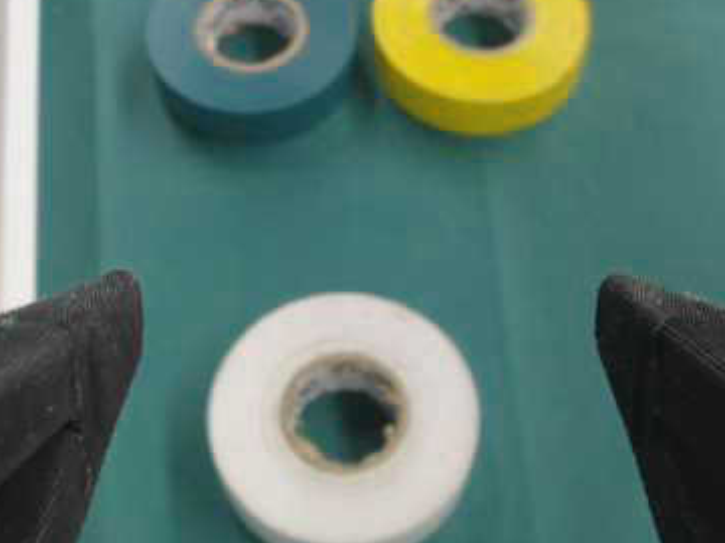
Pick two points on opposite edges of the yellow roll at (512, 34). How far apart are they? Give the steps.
Actual span ~ 7.3 cm
Edge pixels: (375, 34), (589, 34)
Span in pixels = 589 - 375 = 214 px
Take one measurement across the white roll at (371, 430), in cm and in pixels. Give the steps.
Actual span ~ 7.7 cm
Edge pixels: (208, 430), (478, 430)
Span in pixels = 478 - 208 = 270 px
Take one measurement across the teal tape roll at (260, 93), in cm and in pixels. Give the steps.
Actual span ~ 7.0 cm
Edge pixels: (148, 46), (355, 46)
Span in pixels = 355 - 148 = 207 px
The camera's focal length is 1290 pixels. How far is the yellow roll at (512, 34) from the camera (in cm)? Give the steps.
Depth = focal length * actual span / span in pixels = 1290 * 7.3 / 214 = 44.0 cm
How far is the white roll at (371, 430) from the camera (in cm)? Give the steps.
Depth = focal length * actual span / span in pixels = 1290 * 7.7 / 270 = 36.8 cm
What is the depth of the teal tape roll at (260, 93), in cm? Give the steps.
Depth = focal length * actual span / span in pixels = 1290 * 7.0 / 207 = 43.6 cm
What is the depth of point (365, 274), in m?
0.416
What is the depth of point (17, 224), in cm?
37.6
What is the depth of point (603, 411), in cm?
39.2
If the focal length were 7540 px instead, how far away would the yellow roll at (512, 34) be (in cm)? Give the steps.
Depth = focal length * actual span / span in pixels = 7540 * 7.3 / 214 = 257.2 cm
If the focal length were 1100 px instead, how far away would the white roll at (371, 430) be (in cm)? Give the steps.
Depth = focal length * actual span / span in pixels = 1100 * 7.7 / 270 = 31.4 cm
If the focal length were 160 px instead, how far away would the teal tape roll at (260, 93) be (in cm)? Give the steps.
Depth = focal length * actual span / span in pixels = 160 * 7.0 / 207 = 5.4 cm
